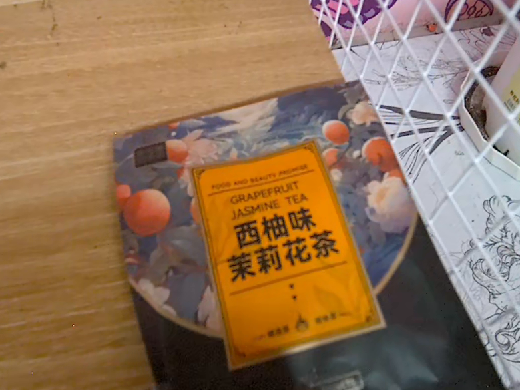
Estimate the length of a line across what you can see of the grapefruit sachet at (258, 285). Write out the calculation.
Real span: about 7.4 cm
Endpoints: (138, 323), (428, 232)
Span in the image = sqrt((428 - 138)^2 + (323 - 232)^2) = 304 px
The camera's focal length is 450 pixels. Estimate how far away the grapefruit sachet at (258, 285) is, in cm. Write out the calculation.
Distance from the camera = focal length * real span / span in the image = 450 * 7.4 / 304 = 11.0 cm
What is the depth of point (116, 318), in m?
0.109
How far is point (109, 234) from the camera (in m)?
0.122
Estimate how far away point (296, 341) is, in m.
0.099
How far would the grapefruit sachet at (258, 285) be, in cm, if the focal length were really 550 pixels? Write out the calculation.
Distance from the camera = focal length * real span / span in the image = 550 * 7.4 / 304 = 13.4 cm
